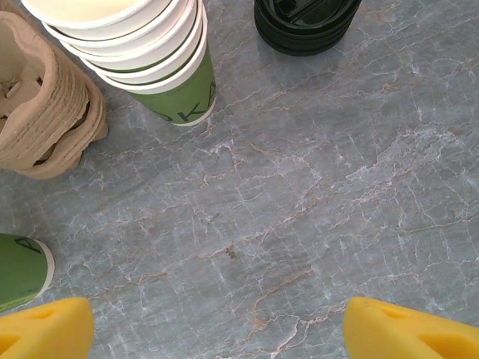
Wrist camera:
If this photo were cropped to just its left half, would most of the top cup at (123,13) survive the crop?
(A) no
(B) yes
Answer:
B
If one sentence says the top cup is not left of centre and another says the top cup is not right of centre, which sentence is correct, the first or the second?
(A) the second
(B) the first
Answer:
A
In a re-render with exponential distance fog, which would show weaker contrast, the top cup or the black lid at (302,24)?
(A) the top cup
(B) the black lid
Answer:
B
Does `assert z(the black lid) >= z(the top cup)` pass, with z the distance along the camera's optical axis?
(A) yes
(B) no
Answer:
A
